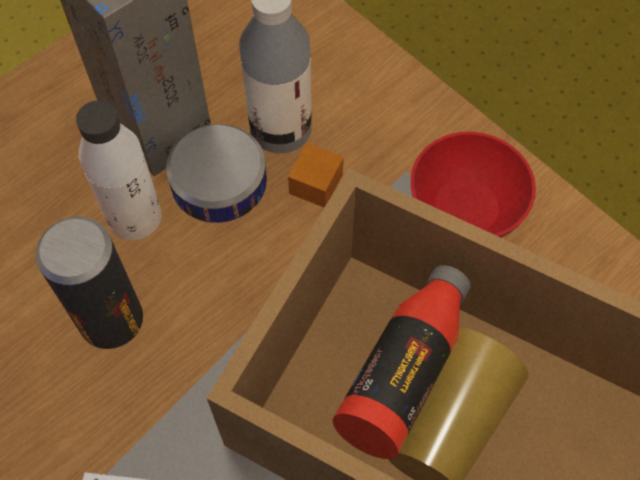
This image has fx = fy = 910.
<question>In three-dimensional space, how far apart are the spot at (493, 227) and the can at (217, 173)? Reply in plain English.</question>
<answer>Roughly 9.4 inches in a straight line.</answer>
<question>Depth to the can at (217, 173), please. Reply in plain English.</question>
<answer>About 30.5 inches from the camera.</answer>
<question>What's the distance to the block at (315, 175) from the camera position? Reply in plain English.</question>
<answer>Close to 30.7 inches.</answer>
<question>Find the distance between the bottle at (277, 76) and the camera. Reply in plain English.</question>
<answer>28.6 inches or so.</answer>
<question>Could you figure out which of the spot at (383, 311) and the spot at (480, 410) is farther away? Reply in plain English.</question>
<answer>Looks like the spot at (383, 311).</answer>
